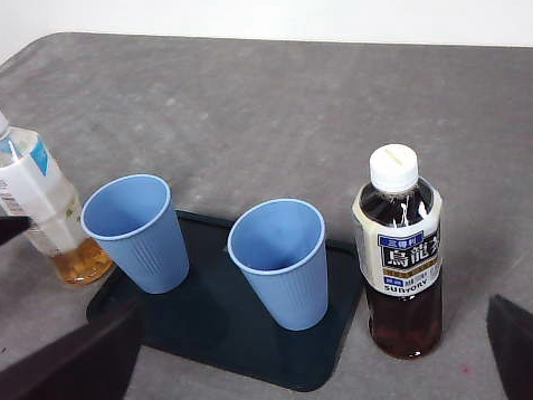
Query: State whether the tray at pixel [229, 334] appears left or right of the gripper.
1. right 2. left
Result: 2
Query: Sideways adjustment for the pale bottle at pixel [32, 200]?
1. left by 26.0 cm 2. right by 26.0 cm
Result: 1
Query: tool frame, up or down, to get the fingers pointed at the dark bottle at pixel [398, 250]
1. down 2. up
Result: 1
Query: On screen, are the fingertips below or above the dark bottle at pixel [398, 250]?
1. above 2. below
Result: 2
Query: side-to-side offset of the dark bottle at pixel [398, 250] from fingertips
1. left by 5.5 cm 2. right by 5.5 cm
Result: 2
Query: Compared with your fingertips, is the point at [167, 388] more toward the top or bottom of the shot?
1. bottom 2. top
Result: 1
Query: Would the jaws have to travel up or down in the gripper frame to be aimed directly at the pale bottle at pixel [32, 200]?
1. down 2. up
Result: 1
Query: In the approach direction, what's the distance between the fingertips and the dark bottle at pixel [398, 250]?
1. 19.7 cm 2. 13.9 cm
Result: 1
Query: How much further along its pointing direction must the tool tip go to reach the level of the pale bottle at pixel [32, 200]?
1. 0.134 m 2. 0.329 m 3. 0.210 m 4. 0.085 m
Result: 2
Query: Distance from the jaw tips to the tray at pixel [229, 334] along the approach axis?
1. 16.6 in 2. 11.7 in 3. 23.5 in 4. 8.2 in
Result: 2
